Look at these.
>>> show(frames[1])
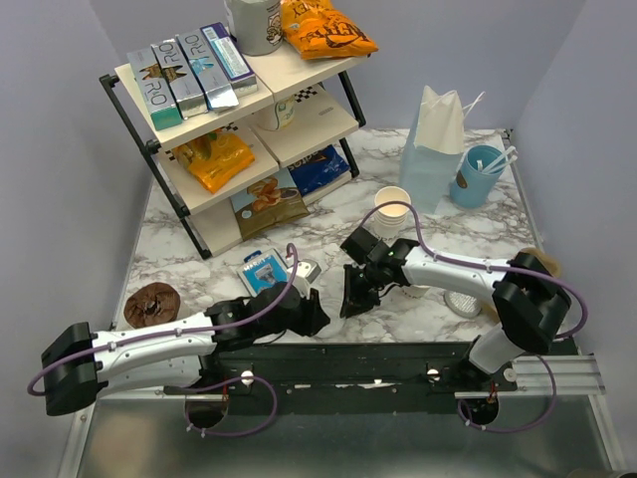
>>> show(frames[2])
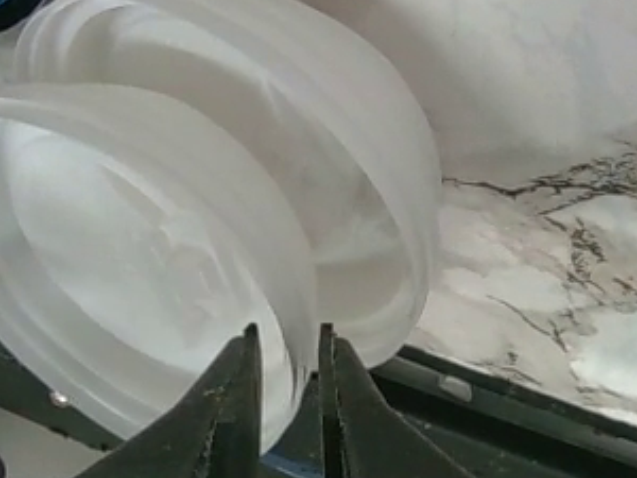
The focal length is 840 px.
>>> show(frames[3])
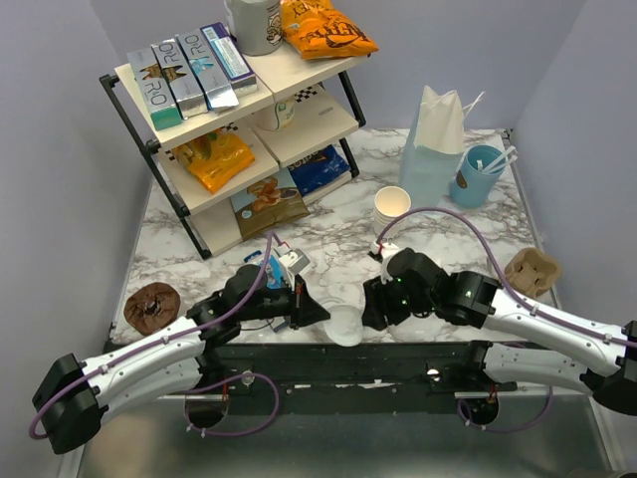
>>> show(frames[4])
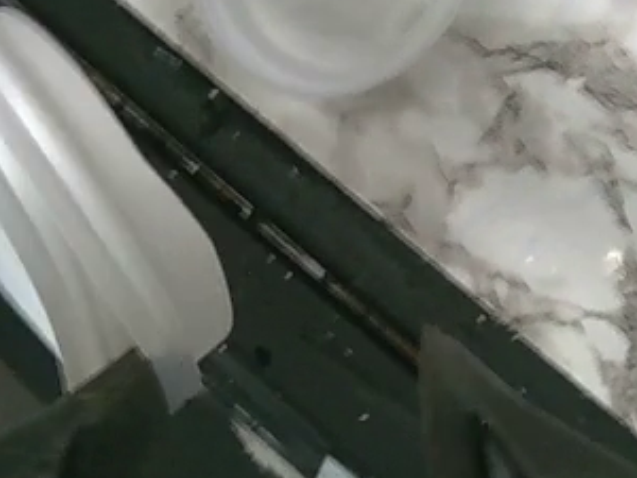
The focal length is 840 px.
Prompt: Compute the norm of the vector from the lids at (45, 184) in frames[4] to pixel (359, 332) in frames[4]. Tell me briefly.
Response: The distance is about 17.6 centimeters.

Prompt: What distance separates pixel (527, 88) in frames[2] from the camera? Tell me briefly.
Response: Pixel (527, 88) in frames[2] sits about 14.1 centimeters away.

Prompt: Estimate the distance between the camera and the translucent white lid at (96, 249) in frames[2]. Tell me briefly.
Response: Somewhere near 18.1 centimeters.

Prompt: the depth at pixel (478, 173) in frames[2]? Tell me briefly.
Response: Roughly 16.0 centimeters from the viewpoint.

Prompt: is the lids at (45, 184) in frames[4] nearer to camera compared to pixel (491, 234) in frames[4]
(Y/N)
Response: Y

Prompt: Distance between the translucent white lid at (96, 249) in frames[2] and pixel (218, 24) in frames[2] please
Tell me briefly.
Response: roughly 6.5 centimeters

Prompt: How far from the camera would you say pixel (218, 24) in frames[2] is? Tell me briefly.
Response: Approximately 13.8 centimeters.

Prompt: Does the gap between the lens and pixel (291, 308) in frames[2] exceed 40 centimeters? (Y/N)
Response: N

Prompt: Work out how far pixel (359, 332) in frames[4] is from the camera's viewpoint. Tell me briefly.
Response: It's roughly 29.1 centimeters from the lens.

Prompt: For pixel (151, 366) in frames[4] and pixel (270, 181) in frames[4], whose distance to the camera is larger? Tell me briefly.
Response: Looks like pixel (270, 181) in frames[4].

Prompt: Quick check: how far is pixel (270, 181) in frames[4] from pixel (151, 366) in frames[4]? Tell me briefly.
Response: Around 17.1 centimeters, point to point.

